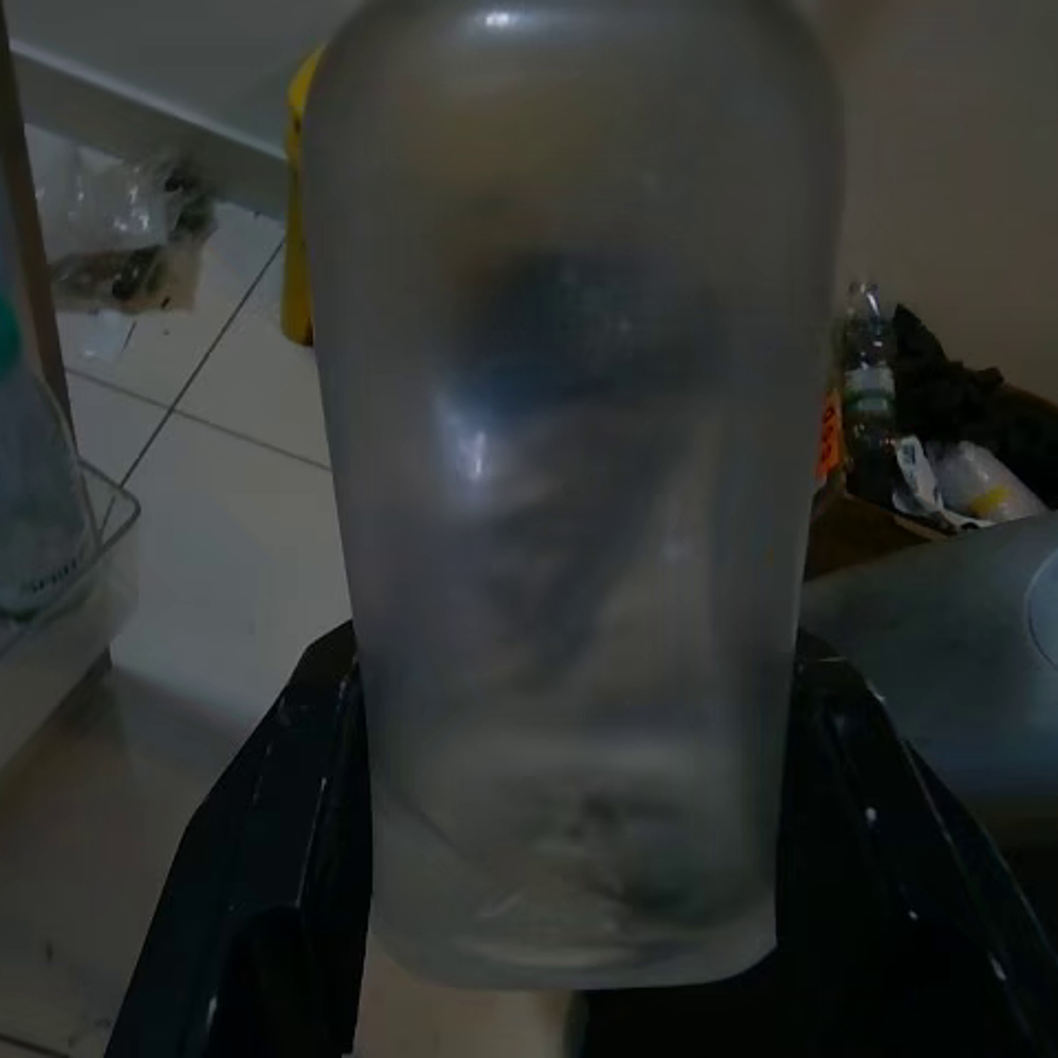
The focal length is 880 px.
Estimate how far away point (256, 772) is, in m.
0.073
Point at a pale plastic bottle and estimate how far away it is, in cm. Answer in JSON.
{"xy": [576, 197], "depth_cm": 6.5}
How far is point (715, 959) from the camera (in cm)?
8.7
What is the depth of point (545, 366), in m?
0.069
